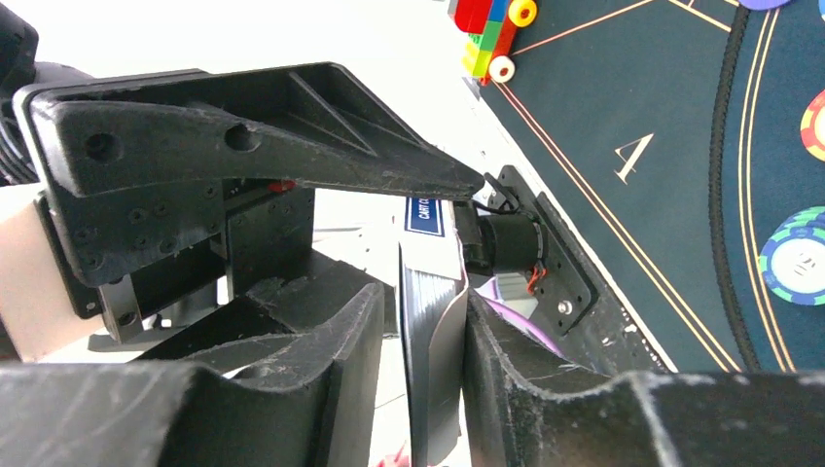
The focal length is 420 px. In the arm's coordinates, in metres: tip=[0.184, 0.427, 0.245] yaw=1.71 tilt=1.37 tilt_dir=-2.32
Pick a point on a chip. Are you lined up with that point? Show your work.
Chip: at (792, 258)
Going straight down, the gripper lands at: (800, 298)
Error right in the image ≈ -0.002 m
Error up in the image ≈ 0.021 m
Image right, in the arm's axes = (cos(yaw), sin(yaw)) = (cos(1.71), sin(1.71)) = (-0.139, 0.990)
Image up, in the arm's axes = (-sin(yaw), cos(yaw)) = (-0.990, -0.139)
Move = error right * image right + error up * image up = -0.002 * (-0.139, 0.990) + 0.021 * (-0.990, -0.139) = (-0.021, -0.005) m
Goal = tip + move = (0.184, 0.427) + (-0.021, -0.005) = (0.163, 0.422) m
Length of the move = sqrt((-0.021)^2 + (-0.005)^2) = 0.022 m
Lined up (within 0.02 m)? 0.022 >= 0.02, so no
